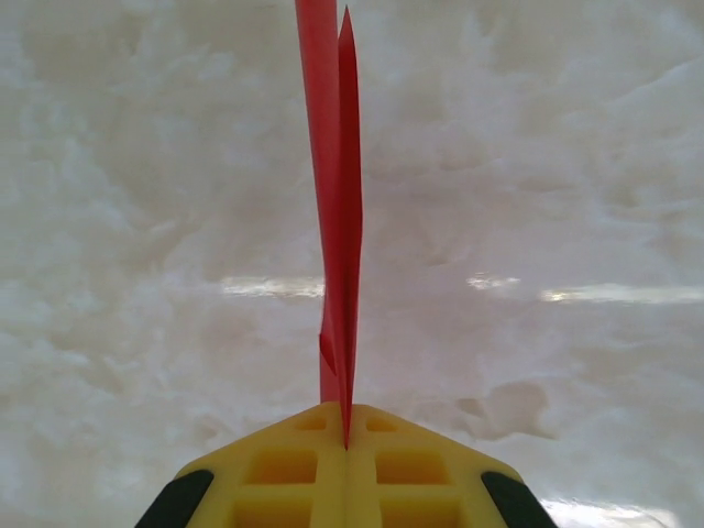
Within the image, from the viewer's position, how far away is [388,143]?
0.677 feet

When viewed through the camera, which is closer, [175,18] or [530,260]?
[530,260]

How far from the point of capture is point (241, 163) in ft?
0.713

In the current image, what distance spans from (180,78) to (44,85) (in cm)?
8.0

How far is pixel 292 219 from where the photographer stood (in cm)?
21.4

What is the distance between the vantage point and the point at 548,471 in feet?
0.657

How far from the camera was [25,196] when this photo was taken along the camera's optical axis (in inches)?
9.30

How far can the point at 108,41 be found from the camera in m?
0.226

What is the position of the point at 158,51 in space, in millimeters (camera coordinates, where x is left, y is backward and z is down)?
(96, -222, -112)

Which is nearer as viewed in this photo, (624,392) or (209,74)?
(624,392)

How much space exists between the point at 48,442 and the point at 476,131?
281 millimetres

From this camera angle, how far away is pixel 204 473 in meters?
0.064

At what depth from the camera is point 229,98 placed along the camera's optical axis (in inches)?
8.54

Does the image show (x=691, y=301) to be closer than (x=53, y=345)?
Yes

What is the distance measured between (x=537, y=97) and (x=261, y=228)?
143 millimetres

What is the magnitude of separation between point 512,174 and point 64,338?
0.814 ft

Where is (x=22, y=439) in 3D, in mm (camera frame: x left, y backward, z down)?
(182, -242, 97)
